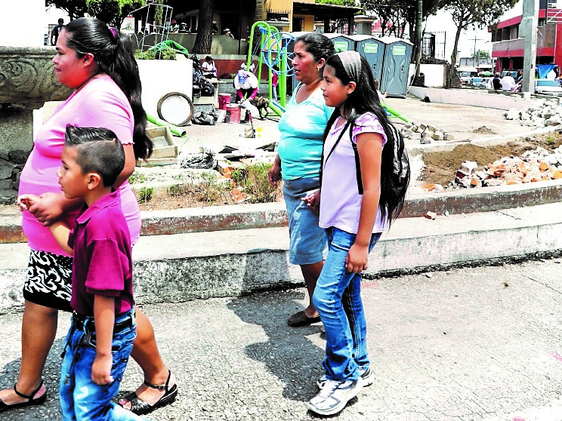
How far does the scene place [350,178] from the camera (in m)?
3.11

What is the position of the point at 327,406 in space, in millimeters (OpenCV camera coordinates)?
(209, 882, 3113)

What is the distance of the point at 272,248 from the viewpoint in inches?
186

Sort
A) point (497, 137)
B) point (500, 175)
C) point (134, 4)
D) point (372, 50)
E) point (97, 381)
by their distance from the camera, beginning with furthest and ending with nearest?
point (134, 4) → point (372, 50) → point (497, 137) → point (500, 175) → point (97, 381)

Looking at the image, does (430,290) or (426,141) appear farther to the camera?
(426,141)

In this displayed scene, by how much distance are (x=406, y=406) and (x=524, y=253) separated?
2.82m

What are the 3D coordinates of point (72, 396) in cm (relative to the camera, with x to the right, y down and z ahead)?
(-75, 67, 248)

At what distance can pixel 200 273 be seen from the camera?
4.45 m

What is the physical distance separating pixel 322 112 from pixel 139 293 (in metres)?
1.63

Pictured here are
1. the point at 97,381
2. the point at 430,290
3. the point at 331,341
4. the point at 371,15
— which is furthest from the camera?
the point at 371,15

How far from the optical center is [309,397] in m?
3.31

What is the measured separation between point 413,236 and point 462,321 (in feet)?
3.35

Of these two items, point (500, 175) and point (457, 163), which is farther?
point (457, 163)

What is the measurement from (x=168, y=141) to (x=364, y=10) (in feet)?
129

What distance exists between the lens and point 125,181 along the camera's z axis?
285cm

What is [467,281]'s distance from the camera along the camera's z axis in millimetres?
5127

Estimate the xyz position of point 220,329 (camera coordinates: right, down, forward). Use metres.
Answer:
(-0.36, 0.70, 4.07)

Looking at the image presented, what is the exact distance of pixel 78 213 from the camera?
2.65m

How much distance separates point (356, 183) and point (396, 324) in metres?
1.46

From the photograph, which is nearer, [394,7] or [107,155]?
[107,155]

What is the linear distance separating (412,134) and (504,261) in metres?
6.57

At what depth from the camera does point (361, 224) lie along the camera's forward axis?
3060 mm

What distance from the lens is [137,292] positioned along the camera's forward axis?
430cm
